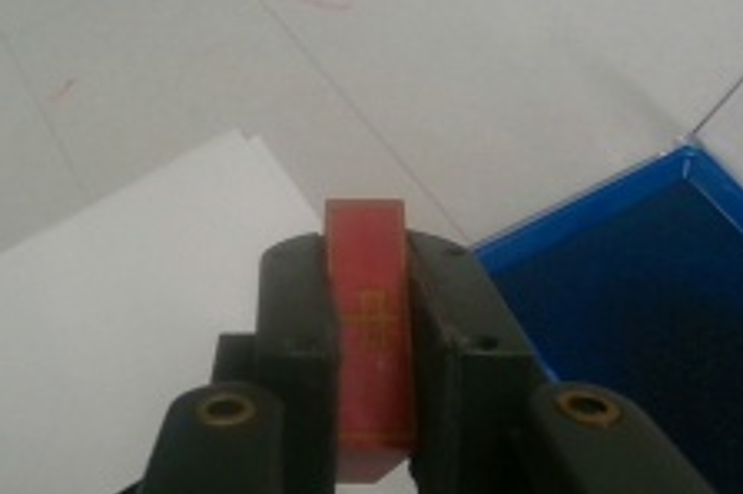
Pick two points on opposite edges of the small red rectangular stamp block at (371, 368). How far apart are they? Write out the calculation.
True size ≈ 3.9 cm
Edge pixels: (364, 199), (376, 480)
Size in the image = √((376 − 364)² + (480 − 199)²) = 281 px
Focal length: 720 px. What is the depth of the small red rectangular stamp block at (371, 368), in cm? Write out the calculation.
Distance = focal length × true size ÷ size in the image = 720 × 3.9 ÷ 281 = 10.0 cm
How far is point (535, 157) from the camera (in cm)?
22.7
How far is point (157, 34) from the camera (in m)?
0.271
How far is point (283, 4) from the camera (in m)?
0.272
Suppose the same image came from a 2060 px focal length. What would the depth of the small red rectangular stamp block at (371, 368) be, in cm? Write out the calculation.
Distance = focal length × true size ÷ size in the image = 2060 × 3.9 ÷ 281 = 28.6 cm
